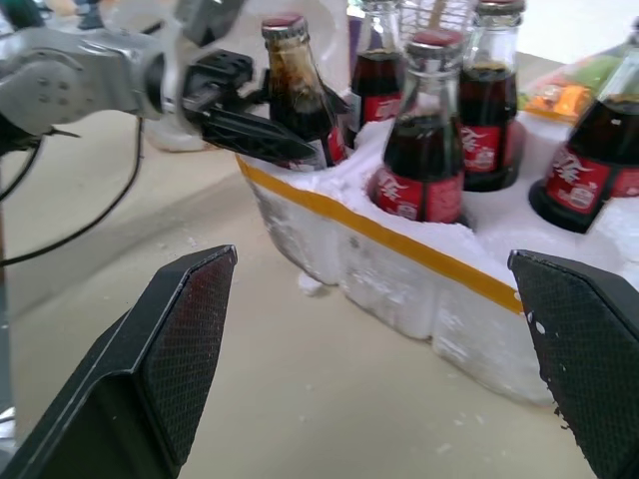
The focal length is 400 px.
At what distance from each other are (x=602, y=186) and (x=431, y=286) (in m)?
0.114

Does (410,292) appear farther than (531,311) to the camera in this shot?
Yes

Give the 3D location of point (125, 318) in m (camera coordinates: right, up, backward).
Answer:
(-0.032, -0.014, -0.066)

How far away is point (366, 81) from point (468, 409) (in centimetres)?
24.4

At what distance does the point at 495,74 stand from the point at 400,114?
78 millimetres

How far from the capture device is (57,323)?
32.6cm

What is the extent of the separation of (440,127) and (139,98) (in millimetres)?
214

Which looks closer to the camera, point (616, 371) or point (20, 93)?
point (616, 371)

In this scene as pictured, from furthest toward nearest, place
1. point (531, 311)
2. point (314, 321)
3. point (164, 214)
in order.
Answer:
point (164, 214), point (314, 321), point (531, 311)

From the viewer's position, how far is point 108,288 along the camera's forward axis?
1.142ft

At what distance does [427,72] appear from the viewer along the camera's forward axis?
19.5 centimetres

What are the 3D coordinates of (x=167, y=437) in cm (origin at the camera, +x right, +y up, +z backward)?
(-2.4, -3.2, -6.3)

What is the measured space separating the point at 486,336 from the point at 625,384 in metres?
0.154

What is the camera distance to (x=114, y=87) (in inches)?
11.04

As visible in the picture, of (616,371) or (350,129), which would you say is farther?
(350,129)

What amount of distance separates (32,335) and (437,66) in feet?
1.183

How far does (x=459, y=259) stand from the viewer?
0.193 m

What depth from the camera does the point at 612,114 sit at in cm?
20.5

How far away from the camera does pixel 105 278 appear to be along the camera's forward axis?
35.8 cm

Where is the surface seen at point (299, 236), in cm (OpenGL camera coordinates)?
(-1.1, 0.2, -28.8)

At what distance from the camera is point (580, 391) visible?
0.238 ft

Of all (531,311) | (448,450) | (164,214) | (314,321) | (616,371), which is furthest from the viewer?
(164,214)

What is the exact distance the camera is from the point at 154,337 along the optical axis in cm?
6.2
